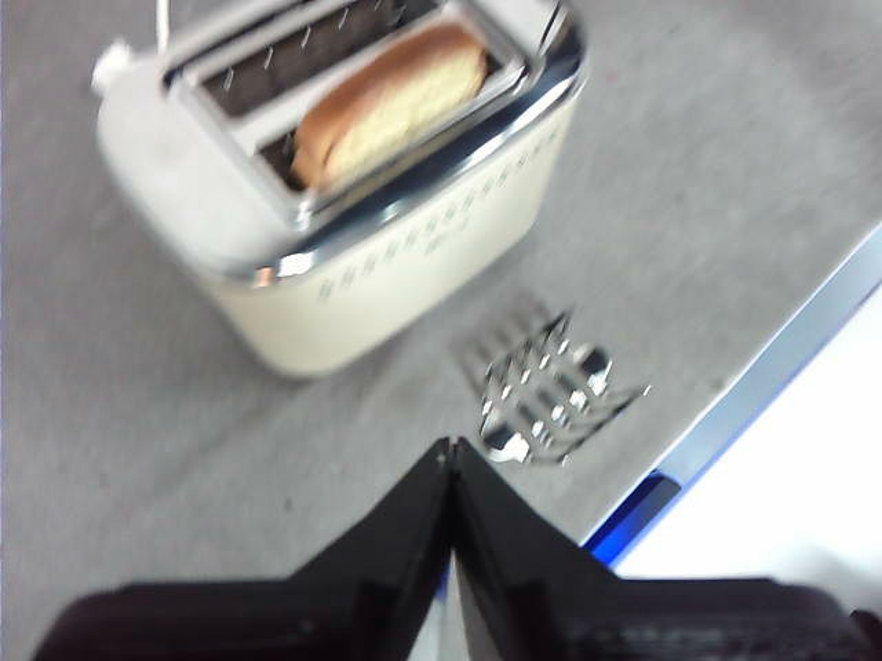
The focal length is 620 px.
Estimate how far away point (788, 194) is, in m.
0.53
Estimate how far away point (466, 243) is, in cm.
39.6
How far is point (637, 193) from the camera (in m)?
0.53
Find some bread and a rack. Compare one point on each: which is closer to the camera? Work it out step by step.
Bread: pixel (392, 103), depth ≈ 29.1 cm
Rack: pixel (545, 391), depth ≈ 45.8 cm
Depths: 29.1 < 45.8
Closer: bread
